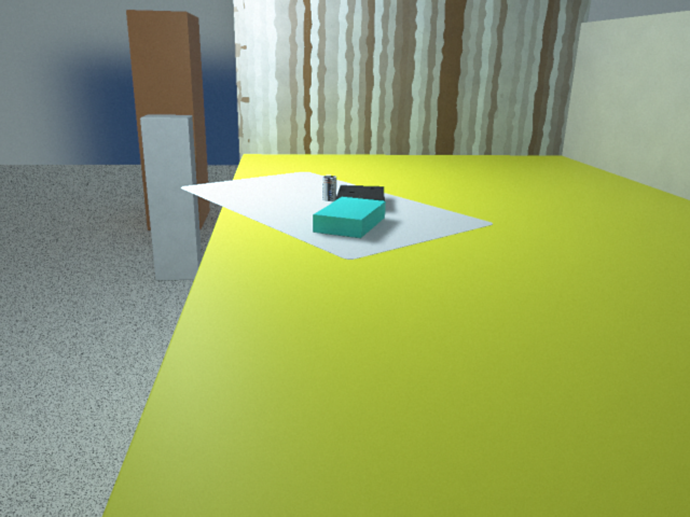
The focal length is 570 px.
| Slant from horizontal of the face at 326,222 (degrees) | 89° |
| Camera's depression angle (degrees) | 19° |
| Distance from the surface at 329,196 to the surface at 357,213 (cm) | 22.3cm |
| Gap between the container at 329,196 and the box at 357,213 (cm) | 9.5cm |
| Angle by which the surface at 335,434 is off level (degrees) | 0° |
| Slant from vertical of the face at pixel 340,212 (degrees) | 88° |
